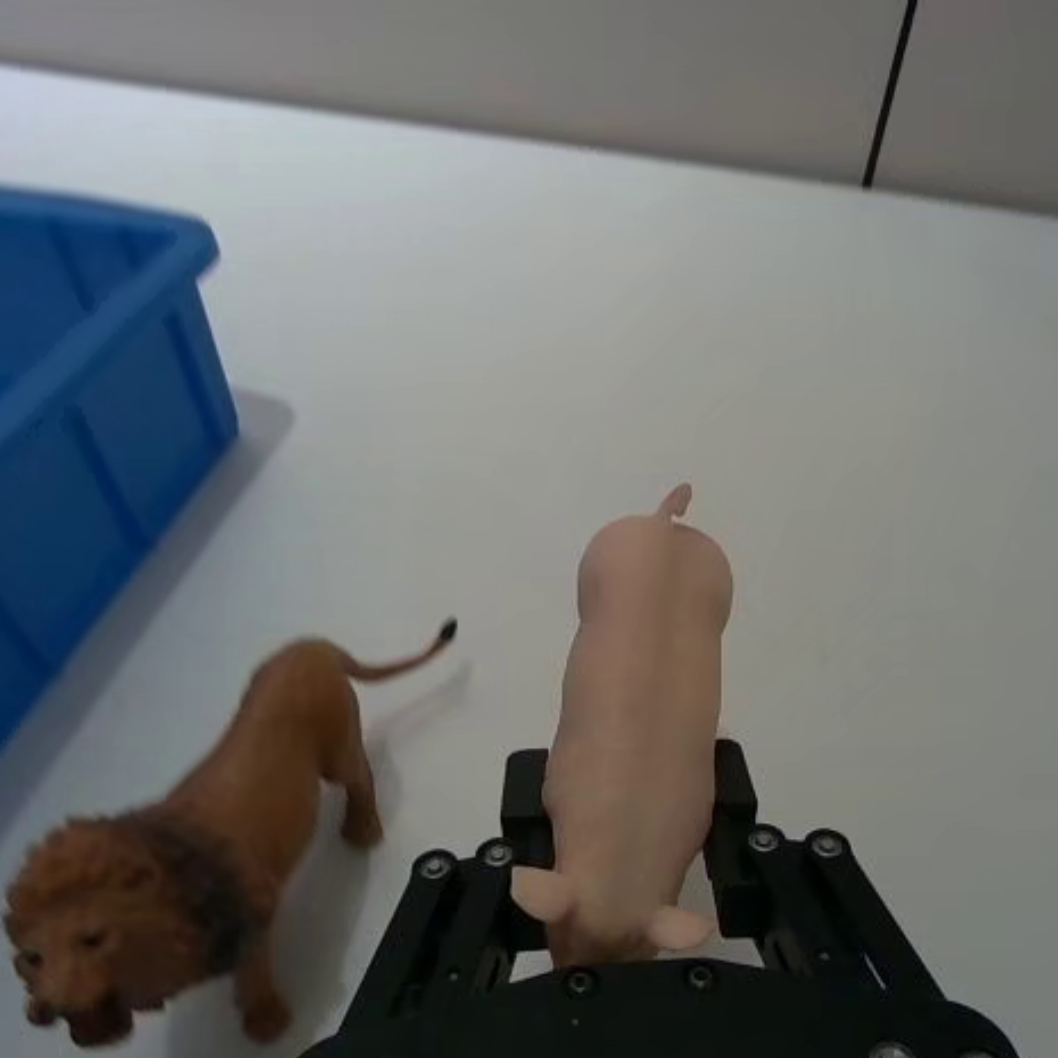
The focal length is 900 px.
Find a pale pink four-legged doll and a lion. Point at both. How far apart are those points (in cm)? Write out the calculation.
Pale pink four-legged doll: at (640, 660), depth ≈ 15.7 cm
Lion: at (219, 842), depth ≈ 14.8 cm
Difference across the image ≈ 7.6 cm
Depth difference = 15.7 − 14.8 = 0.9 cm
Total distance = √(difference across the image² + depth difference²) = √(7.6² + 0.9²) = 7.7 cm
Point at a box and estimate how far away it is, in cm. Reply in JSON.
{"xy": [37, 408], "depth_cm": 20.4}
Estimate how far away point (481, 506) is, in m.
0.284
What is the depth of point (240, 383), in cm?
32.2
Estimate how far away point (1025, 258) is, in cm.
40.8
